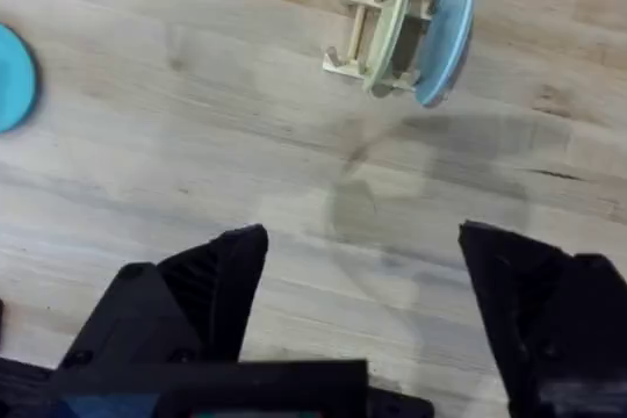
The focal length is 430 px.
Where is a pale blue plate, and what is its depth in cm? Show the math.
Pixel: (8, 62)
Endpoints: (9, 30), (9, 128)
Span in the image = 128 - 30 = 98 px
True span ≈ 9.7 cm
Distance = focal length · true span / span in the image = 430 · 9.7 / 98 = 42.6 cm
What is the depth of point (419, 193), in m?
0.445
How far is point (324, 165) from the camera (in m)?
0.444
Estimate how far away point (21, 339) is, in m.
0.480
